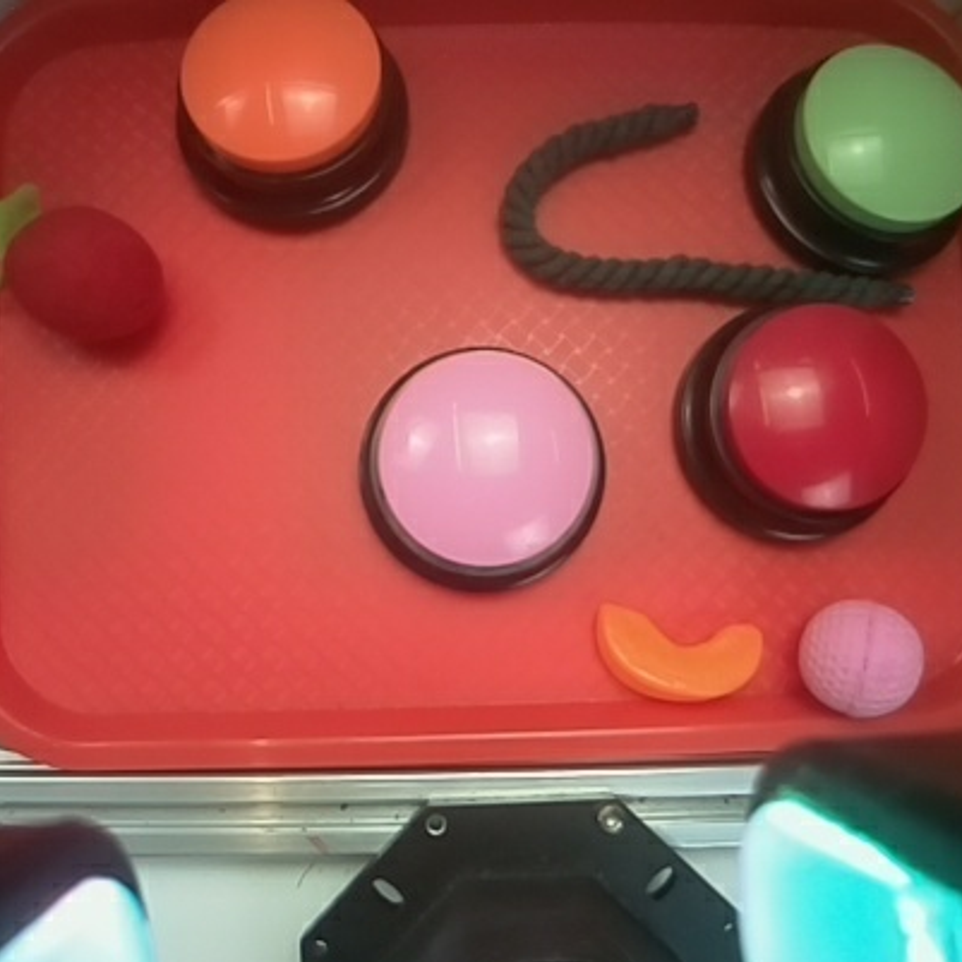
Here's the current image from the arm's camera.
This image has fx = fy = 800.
If this image were projected onto a thin screen and watched from behind the screen, would the pink golf ball at (860, 658) appear to the left or right of the orange slice at (677, 658)?
Left

To slide the pink golf ball at (860, 658) away from the orange slice at (677, 658), which way do I push it, left or right, from the camera's view?
Right

